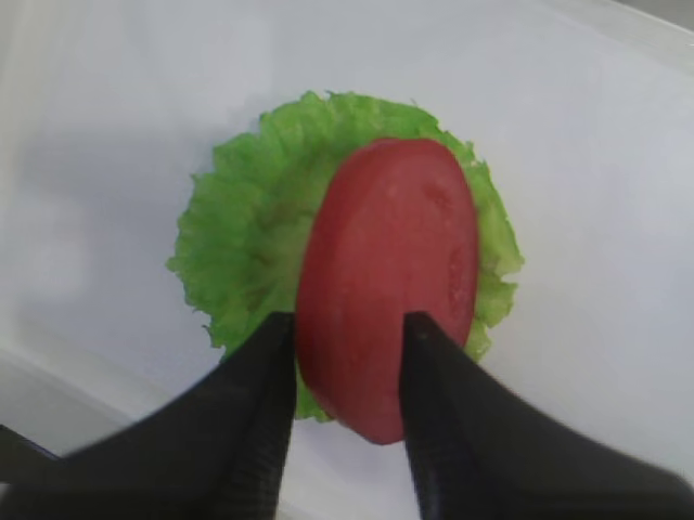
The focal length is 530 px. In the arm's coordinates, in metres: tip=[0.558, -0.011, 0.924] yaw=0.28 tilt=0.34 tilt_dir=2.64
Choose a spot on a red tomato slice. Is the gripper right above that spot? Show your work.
Red tomato slice: pixel (390, 281)
Where the gripper would land: (348, 351)
Error right in the picture ≈ 0.010 m
Error up in the picture ≈ 0.017 m
Picture right, in the arm's axes = (cos(yaw), sin(yaw)) = (cos(0.28), sin(0.28)) = (0.961, 0.276)
Picture up, in the arm's axes = (-sin(yaw), cos(yaw)) = (-0.276, 0.961)
Move = error right · picture right + error up · picture up = 0.010 · (0.961, 0.276) + 0.017 · (-0.276, 0.961) = (0.005, 0.019) m
New position = tip + move = (0.558, -0.011) + (0.005, 0.019) = (0.563, 0.008) m
Length of the move = √(0.005² + 0.019²) = 0.01965 m
Lined up (within 0.02 m)? 0.01965 < 0.02, so yes
